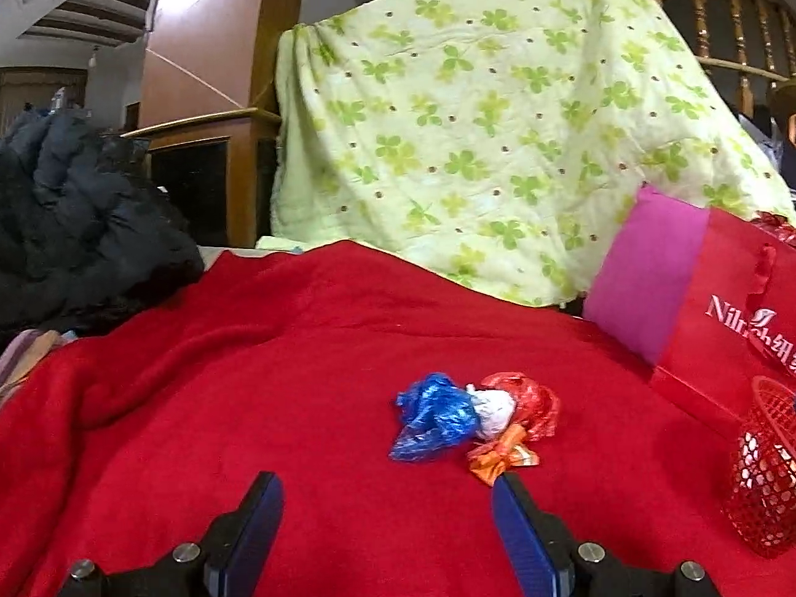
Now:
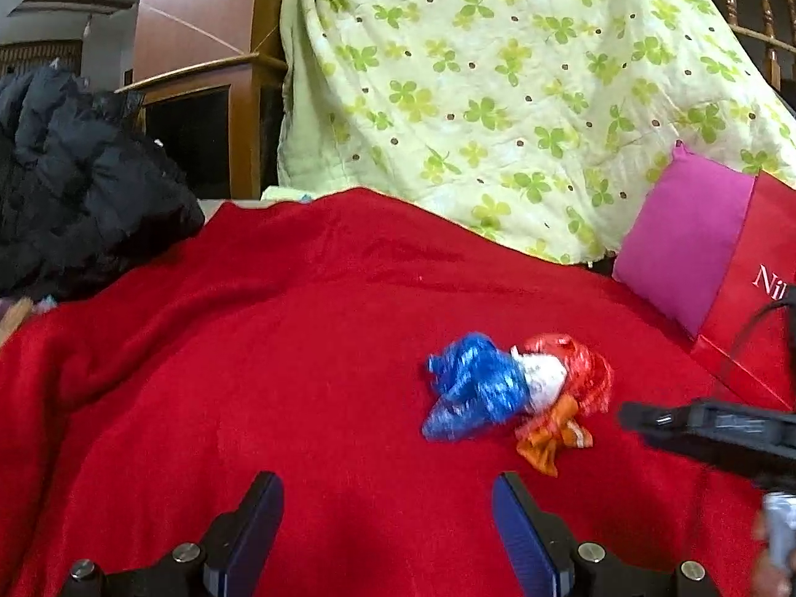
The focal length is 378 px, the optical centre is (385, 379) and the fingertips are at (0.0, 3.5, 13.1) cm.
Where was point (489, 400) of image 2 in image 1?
[445, 428]
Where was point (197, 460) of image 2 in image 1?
[201, 477]
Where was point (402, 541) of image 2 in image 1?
[377, 550]
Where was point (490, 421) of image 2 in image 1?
[446, 445]
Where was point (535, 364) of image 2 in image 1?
[486, 397]
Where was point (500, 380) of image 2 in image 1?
[453, 411]
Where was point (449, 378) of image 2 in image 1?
[413, 410]
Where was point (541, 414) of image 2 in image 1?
[492, 439]
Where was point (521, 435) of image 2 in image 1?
[472, 457]
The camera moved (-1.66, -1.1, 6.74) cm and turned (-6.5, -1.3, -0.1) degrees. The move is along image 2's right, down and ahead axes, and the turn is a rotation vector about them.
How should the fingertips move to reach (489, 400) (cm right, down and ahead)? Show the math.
Match in image 1: (445, 428)
Lens distortion: small
Corrected for the turn = (445, 428) rotated by (6.5, 1.3, 0.1) degrees = (453, 385)
Parallax in x = 453 - 489 = -36 px
Pixels from centre = 453 - 385 = 68 px
Depth = (focal length × move right - pixels from centre × move ahead) / parallax = (378 × (-1.66) - 68 × 6.74) / (-36) = (-627.48 - 458.32) / (-36) = -1085.8 / (-36) = 30.2 cm
Right of the camera ≈ 8.7 cm
Down from the camera ≈ 1.7 cm
Offset = (right, down, depth) - fingertips = (8.7, 1.7, 30.2) - (0.0, 3.5, 13.1) = (8.7, -1.8, 17.1) cm
Between the fingers? no
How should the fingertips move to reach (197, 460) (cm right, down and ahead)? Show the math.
Match in image 1: (201, 477)
Lens distortion: too large to triangulate
Estimated depth ≈ 26.7 cm
Right of the camera ≈ -14.8 cm
Down from the camera ≈ 6.4 cm
Offset = (right, down, depth) - fingertips = (-14.8, 6.4, 26.7) - (0.0, 3.5, 13.1) = (-14.8, 2.9, 13.6) cm
Between the fingers? no
